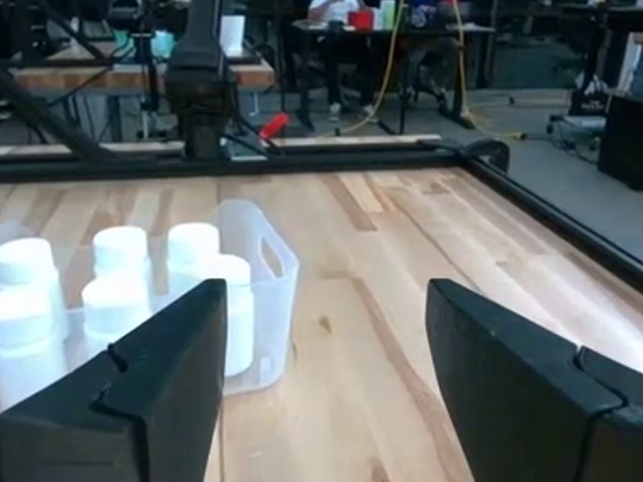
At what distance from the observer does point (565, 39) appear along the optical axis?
4.834 m

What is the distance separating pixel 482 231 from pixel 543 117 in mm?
4723

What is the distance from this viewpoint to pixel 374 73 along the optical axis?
4.461m

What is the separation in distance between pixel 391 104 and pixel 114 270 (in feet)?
15.951

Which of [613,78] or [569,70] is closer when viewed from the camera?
[613,78]

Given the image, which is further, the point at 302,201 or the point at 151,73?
the point at 151,73

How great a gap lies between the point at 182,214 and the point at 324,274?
20.6cm

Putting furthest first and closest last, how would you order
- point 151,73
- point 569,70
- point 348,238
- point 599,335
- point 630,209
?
1. point 569,70
2. point 630,209
3. point 151,73
4. point 348,238
5. point 599,335

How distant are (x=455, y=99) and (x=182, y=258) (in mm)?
4831

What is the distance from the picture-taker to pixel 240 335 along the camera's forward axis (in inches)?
12.42

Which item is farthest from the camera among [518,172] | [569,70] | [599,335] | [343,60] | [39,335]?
[569,70]

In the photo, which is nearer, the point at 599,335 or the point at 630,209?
the point at 599,335

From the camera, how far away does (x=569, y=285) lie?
50.3 cm

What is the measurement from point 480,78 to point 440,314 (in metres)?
5.249

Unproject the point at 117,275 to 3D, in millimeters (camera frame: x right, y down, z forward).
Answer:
(-115, 19, 304)

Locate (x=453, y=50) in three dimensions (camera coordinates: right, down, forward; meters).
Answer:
(1.074, -1.561, 4.502)

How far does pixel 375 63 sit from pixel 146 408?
460.9cm

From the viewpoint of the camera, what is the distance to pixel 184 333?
3.11 inches

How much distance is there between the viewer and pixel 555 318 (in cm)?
45.3

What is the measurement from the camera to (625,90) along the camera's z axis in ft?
11.637

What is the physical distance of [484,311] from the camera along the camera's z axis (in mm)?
92

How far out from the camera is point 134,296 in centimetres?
30.4

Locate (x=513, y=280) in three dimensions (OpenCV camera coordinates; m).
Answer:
(0.171, 0.035, 0.507)
